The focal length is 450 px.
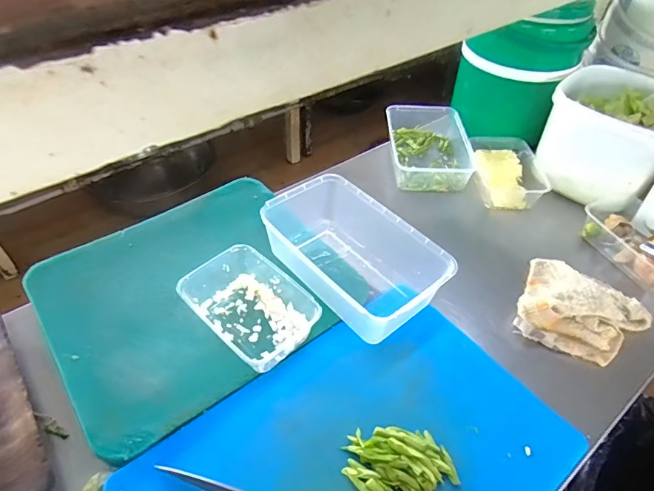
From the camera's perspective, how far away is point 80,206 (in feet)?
5.903

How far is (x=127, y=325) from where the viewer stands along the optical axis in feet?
1.946

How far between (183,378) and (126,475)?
0.381 ft

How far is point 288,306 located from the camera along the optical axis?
60.4 cm

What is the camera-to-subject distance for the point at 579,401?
0.571 metres

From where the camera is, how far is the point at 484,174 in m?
0.820

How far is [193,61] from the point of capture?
3.80 inches

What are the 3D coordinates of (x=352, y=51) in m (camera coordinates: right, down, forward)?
(0.007, -0.054, 0.125)

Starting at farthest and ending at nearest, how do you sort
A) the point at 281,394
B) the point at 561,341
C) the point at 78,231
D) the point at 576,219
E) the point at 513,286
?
the point at 78,231, the point at 576,219, the point at 513,286, the point at 561,341, the point at 281,394

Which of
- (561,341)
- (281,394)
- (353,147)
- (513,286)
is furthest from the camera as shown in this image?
(353,147)

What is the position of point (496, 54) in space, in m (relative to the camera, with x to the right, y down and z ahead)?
(0.331, -0.373, 0.871)

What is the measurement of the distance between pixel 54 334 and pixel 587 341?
0.704 m

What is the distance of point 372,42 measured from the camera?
0.127 meters

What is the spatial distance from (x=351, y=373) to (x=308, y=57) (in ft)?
1.621

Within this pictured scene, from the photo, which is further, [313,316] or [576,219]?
[576,219]

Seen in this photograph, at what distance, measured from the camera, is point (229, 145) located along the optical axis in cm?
223.6

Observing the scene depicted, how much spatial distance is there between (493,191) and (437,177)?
0.102 metres

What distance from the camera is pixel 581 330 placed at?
60.8 centimetres

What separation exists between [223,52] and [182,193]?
2.028 meters

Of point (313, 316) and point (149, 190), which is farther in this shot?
point (149, 190)

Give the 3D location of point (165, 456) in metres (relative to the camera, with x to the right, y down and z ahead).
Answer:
(-0.172, 0.224, 0.474)

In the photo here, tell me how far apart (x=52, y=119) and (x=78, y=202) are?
1.957 metres

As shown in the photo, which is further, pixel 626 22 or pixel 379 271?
pixel 626 22
